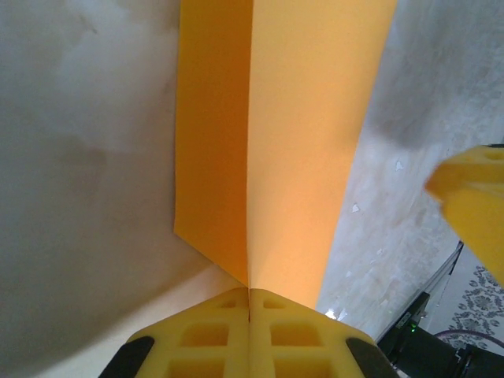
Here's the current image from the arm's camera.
Still short of the paper at column 299, row 118 after the jaws advance 20 mm straight ahead?
yes
Looking at the image, how far left or right of the fingertips is the paper at column 299, row 118? A rough figure will do. Tell me briefly.
Maybe 17 mm to the right.
In the gripper frame, how far must I translate up or down so I'm aligned with the paper at column 299, row 118? A rough figure will do. Answer in a sentence.
Go 48 mm up.
